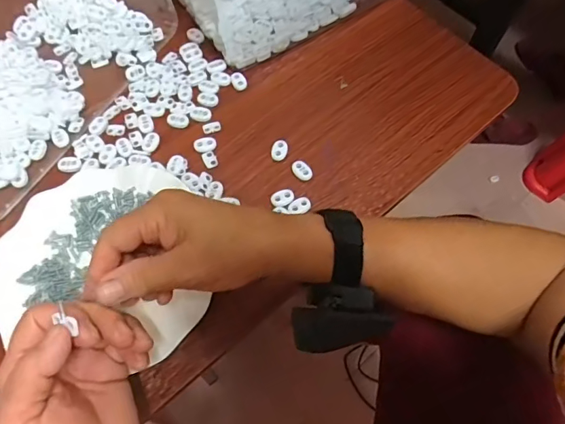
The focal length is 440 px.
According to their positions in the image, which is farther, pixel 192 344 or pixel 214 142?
pixel 214 142

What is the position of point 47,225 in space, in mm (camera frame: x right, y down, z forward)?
(-211, 13, 392)

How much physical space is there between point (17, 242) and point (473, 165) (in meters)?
0.949

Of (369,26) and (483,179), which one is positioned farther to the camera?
(483,179)

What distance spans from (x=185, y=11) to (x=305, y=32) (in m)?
0.141

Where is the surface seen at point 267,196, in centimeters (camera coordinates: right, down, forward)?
(-1.5, -1.5, 41.7)

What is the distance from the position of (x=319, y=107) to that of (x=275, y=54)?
0.085 metres

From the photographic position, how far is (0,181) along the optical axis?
41.3 cm

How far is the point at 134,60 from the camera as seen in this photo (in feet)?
1.546

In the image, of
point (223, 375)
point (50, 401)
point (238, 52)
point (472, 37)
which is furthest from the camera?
point (223, 375)

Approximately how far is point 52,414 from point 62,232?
20.0cm

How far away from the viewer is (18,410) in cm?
22.0

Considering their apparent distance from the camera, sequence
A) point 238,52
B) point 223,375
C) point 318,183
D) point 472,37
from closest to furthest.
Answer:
1. point 318,183
2. point 238,52
3. point 472,37
4. point 223,375

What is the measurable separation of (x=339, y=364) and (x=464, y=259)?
62.8cm

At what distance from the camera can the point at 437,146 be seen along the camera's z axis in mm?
441

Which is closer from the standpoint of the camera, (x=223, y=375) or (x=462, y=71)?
(x=462, y=71)

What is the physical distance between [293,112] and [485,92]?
20.6 centimetres

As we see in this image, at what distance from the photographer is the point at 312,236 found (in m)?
0.285

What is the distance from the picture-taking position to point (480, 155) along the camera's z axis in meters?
1.027

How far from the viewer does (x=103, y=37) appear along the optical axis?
1.574ft

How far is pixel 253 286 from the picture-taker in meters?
0.365

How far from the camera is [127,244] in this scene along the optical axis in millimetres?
274

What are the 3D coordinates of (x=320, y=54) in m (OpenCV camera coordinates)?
(0.043, -0.179, 0.493)
